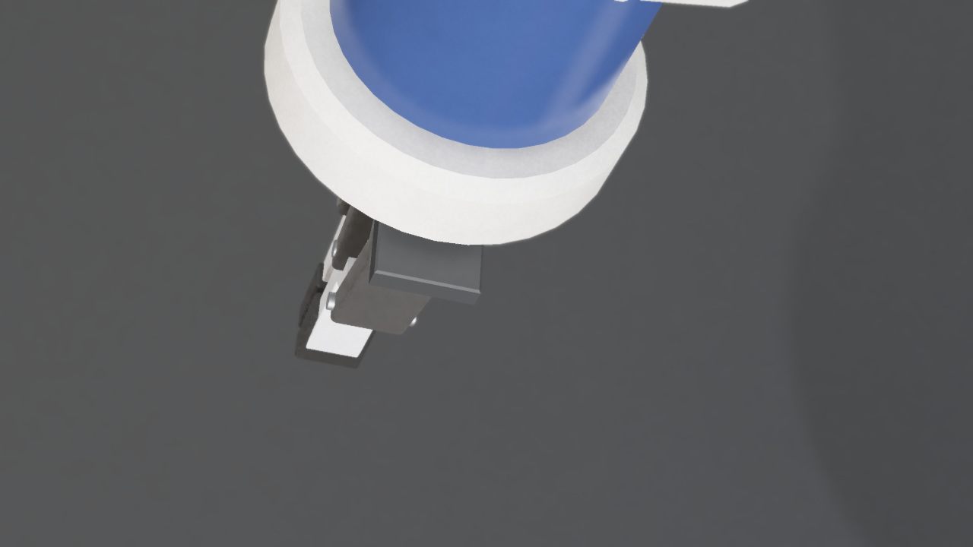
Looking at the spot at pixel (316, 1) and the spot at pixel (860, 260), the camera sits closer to the spot at pixel (316, 1).
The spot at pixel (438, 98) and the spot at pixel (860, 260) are 578mm apart.
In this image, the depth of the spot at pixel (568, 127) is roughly 412mm.
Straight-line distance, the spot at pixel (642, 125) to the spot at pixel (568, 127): 569mm.
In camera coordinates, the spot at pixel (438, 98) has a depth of 396mm.
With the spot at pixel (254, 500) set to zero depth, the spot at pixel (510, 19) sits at -508mm.
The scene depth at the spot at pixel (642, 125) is 976mm.
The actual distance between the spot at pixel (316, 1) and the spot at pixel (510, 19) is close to 62mm.
